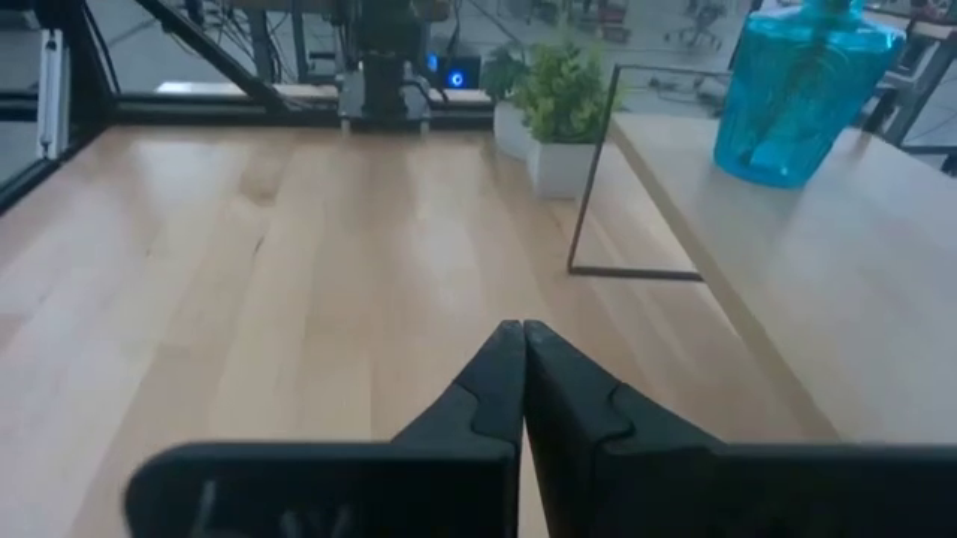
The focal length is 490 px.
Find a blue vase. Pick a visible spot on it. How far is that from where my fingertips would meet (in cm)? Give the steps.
Where the fingertips would meet: at (523, 347), depth ~ 10.9 cm
Blue vase: at (815, 54), depth ~ 23.1 cm
Ahead = object depth - fingertip depth = 23.1 - 10.9 = 12.2 cm
Right of the fingertips ~ 15.3 cm
Down from the fingertips ~ -12.0 cm
Straight-line distance = sqrt(ahead**2 + right**2 + down**2) = sqrt(12.2**2 + 15.3**2 + (-12.0)**2) = 23.0 cm
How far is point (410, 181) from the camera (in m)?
0.552
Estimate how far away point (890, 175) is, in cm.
29.1
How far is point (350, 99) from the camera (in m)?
0.688
